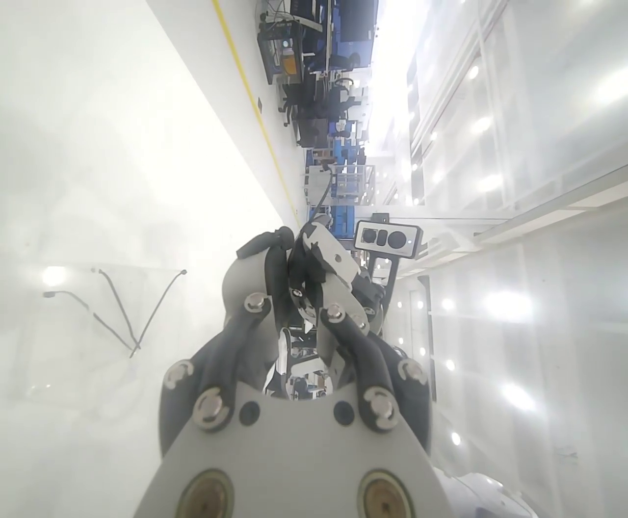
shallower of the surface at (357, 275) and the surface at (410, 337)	The surface at (357, 275)
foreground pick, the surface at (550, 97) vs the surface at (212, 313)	The surface at (212, 313)
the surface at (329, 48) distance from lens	2.44 meters
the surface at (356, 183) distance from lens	5.20 meters
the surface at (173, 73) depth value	0.27 meters
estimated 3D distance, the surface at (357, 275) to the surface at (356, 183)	5.49 meters
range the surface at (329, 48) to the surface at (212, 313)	3.22 meters
